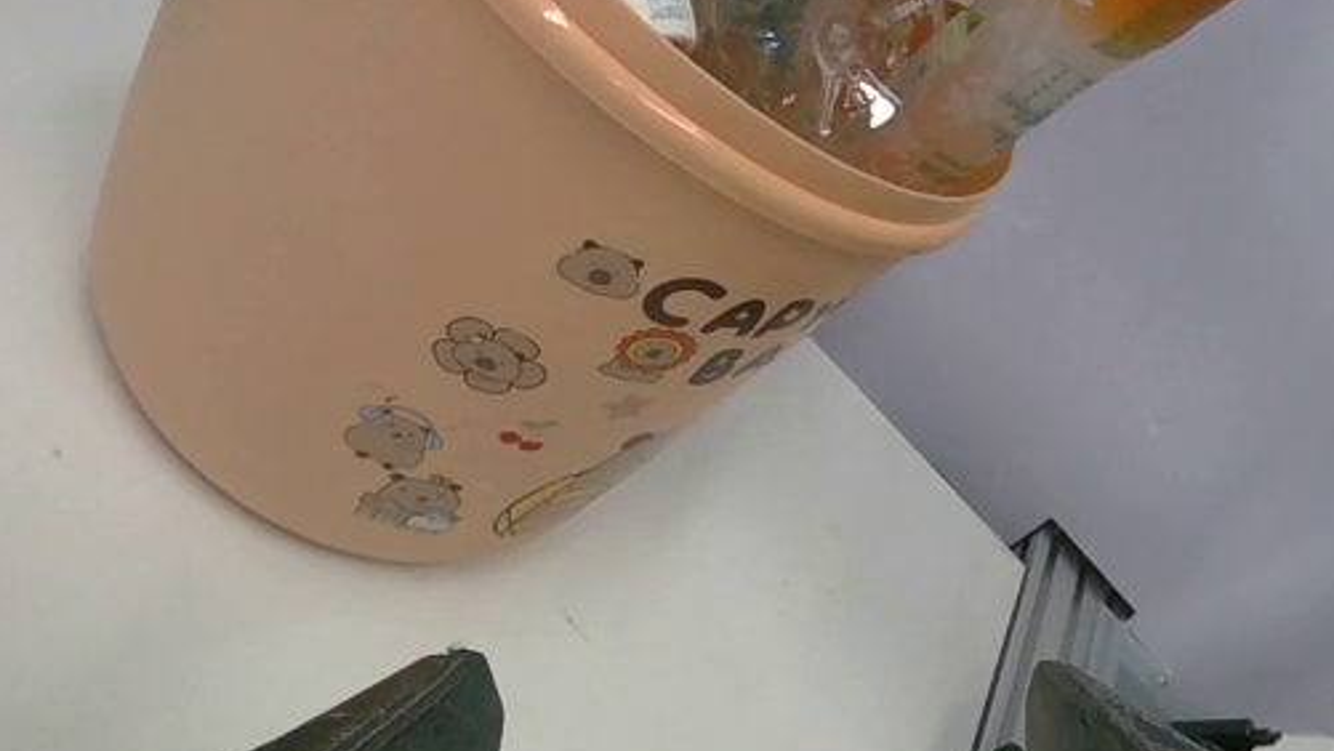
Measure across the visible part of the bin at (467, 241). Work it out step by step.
Actual span: about 19.0 cm
Edges: (145, 51), (706, 409)
Apparent span = sqrt((706 - 145)^2 + (409 - 51)^2) = 665 px
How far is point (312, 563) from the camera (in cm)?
41.2
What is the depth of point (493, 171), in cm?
27.7
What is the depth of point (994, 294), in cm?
73.5
